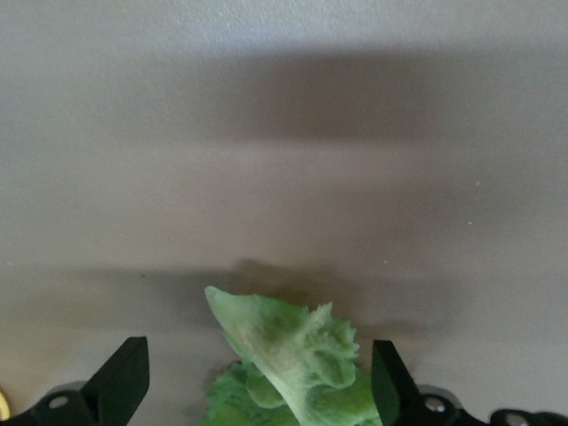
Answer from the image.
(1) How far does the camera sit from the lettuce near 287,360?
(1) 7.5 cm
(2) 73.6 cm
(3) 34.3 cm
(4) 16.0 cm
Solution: (4)
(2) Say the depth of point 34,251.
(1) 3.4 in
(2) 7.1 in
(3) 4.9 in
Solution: (2)
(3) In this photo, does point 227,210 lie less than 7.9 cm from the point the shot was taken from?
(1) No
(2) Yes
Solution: (1)
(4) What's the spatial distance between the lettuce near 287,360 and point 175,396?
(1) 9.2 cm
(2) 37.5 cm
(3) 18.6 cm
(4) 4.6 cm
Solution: (1)
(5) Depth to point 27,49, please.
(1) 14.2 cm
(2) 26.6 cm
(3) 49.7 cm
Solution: (1)
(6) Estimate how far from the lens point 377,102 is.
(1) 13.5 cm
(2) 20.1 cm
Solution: (1)
